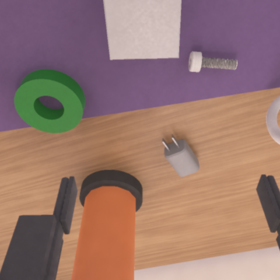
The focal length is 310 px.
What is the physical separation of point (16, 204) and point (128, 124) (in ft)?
0.792

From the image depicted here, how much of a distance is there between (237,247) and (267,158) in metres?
0.233

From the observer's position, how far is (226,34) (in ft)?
0.971

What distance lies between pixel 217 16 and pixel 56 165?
10.85 inches

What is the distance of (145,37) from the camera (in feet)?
0.791

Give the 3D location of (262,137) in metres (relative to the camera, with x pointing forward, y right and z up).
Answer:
(0.387, 0.151, 0.003)

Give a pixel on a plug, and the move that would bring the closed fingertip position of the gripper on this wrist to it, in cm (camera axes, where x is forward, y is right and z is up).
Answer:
[181, 157], offset (23.2, 3.7, -0.1)

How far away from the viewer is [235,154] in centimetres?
40.7

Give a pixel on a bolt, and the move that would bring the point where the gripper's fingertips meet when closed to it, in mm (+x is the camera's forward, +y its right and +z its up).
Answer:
(209, 62), offset (156, 55, 94)

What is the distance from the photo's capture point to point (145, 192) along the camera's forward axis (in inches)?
18.28

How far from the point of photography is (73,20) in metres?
0.290

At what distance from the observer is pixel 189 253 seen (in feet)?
1.930

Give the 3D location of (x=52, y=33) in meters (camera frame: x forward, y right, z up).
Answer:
(0.298, -0.083, 0.101)

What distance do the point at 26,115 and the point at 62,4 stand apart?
0.125 m

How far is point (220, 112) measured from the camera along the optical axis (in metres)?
0.362

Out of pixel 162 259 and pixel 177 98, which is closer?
pixel 177 98

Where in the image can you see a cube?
(143,28)

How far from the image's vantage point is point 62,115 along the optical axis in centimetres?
34.3

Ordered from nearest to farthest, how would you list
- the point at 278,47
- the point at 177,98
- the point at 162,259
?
the point at 278,47, the point at 177,98, the point at 162,259
